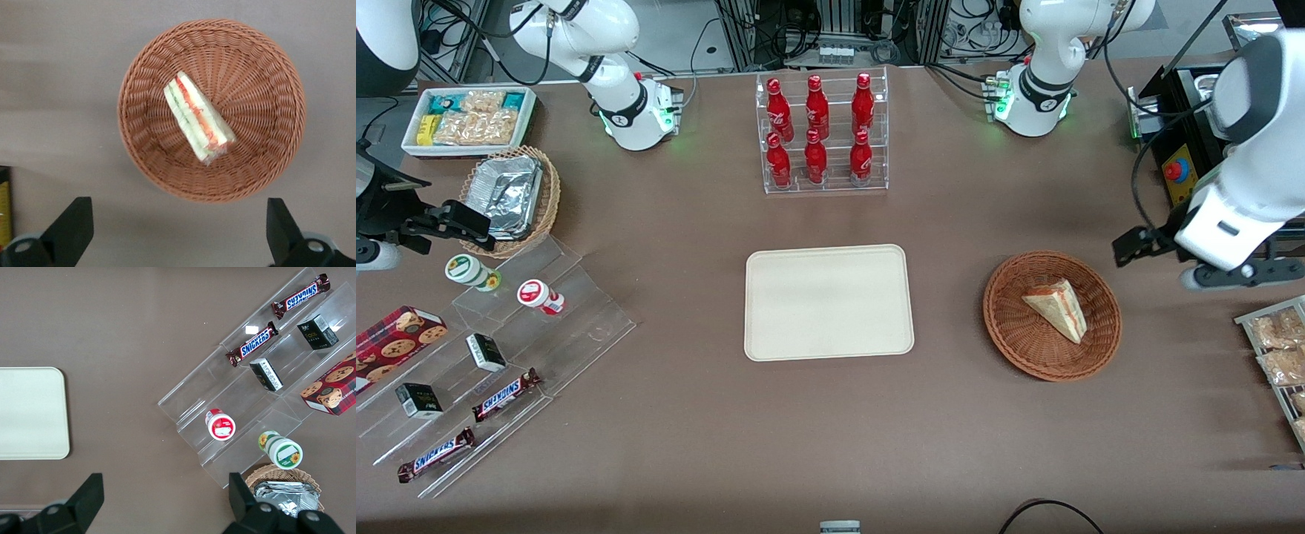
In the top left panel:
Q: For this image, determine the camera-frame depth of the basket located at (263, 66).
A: around 481 millimetres
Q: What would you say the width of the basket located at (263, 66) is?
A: around 292 millimetres
